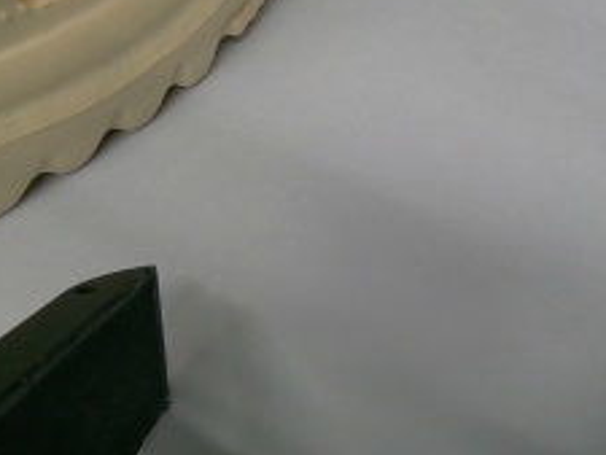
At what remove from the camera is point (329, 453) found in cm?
10.2

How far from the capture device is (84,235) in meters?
0.13

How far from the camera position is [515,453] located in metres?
0.10

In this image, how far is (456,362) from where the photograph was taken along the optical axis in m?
0.11

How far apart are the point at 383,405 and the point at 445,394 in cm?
1.1

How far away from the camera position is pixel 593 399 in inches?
3.88

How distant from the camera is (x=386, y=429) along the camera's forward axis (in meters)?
0.10

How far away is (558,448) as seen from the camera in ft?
0.32

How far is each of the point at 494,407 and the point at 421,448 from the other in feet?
0.05

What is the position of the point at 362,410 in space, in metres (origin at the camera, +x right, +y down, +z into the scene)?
(0.011, 0.033, 0.105)

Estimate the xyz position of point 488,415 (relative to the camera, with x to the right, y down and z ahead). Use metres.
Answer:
(0.033, 0.034, 0.100)

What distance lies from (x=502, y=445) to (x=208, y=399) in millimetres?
54

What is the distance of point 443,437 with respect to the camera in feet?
0.33

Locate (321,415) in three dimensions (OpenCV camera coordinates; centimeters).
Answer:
(0.4, 3.4, 10.6)

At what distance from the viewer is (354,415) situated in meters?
0.10
